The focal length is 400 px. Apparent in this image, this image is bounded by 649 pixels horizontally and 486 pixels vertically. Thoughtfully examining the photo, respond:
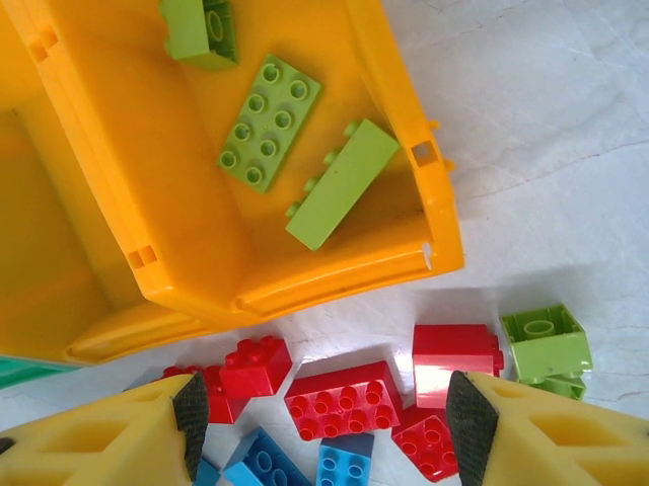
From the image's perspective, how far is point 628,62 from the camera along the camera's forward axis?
168 mm

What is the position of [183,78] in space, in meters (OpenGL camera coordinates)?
(-0.073, 0.088, -0.211)

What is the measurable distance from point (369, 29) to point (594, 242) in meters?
0.151

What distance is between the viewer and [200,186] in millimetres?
198

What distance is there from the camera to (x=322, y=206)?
18.4 cm

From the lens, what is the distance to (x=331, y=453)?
0.790ft

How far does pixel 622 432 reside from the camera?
62 mm

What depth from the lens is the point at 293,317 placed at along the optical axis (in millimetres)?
244

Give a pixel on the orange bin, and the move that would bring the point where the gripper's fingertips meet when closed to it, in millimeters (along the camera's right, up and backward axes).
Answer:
(335,273), offset (5, 22, -88)

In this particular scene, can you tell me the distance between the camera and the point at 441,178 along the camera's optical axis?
0.127 m

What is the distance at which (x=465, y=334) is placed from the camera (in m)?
0.207

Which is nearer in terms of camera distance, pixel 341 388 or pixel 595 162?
pixel 595 162

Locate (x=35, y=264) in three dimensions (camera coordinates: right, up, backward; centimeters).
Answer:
(-16.8, -1.2, -23.4)

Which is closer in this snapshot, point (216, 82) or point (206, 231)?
point (206, 231)

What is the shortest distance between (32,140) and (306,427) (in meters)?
0.247

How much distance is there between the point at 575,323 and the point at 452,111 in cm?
11.4

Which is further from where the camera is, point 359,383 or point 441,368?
point 359,383

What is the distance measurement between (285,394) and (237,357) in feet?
0.168
